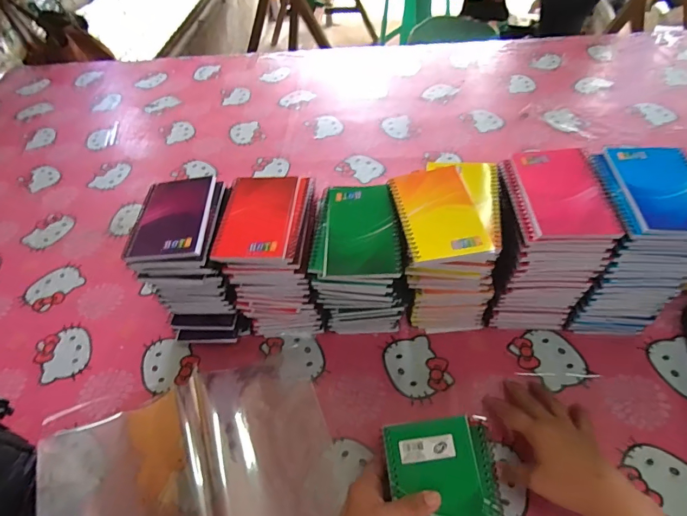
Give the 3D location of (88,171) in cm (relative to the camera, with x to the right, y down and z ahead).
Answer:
(-51.0, -17.4, 83.7)

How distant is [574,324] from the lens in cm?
52.6

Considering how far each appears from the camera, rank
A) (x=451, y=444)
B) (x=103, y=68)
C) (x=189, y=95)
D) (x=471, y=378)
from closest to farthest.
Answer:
(x=451, y=444) → (x=471, y=378) → (x=189, y=95) → (x=103, y=68)

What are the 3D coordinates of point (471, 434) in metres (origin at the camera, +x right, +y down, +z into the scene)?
(0.121, 0.168, 0.397)

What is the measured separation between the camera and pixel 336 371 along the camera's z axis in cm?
53.0

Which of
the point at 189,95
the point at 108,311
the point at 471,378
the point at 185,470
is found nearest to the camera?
the point at 185,470

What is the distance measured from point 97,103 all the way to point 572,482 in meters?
1.15

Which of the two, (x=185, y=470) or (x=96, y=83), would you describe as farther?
(x=96, y=83)

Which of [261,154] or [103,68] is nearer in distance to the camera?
[261,154]

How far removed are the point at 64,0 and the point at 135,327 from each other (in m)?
1.33

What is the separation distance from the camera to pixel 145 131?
0.90 meters

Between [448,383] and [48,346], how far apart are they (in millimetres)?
542

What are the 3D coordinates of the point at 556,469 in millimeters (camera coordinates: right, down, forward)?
(192, 191, 378)

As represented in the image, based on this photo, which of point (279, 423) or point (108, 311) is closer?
point (279, 423)

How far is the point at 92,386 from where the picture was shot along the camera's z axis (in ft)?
1.76

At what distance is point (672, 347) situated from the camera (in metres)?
0.51

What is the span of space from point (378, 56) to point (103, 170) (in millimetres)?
683

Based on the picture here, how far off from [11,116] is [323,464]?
1094 mm

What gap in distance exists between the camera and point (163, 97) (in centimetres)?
100.1

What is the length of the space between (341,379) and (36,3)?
4.977 ft

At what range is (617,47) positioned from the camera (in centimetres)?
99.5

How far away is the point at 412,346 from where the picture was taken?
54.1cm

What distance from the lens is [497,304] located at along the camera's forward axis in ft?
1.68
